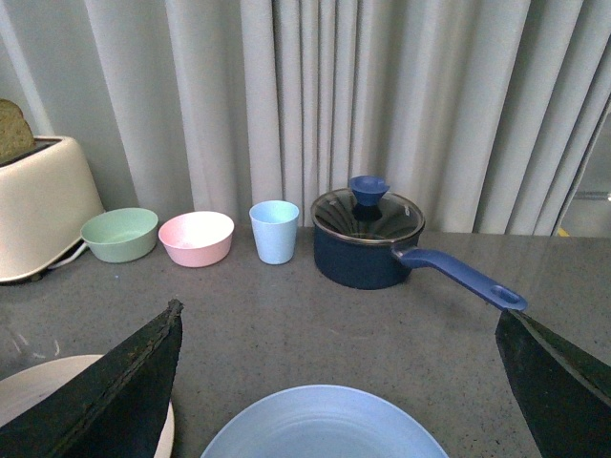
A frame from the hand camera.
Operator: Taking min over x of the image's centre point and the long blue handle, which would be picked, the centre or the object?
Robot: the centre
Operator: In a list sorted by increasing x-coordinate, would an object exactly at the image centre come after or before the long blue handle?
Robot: before
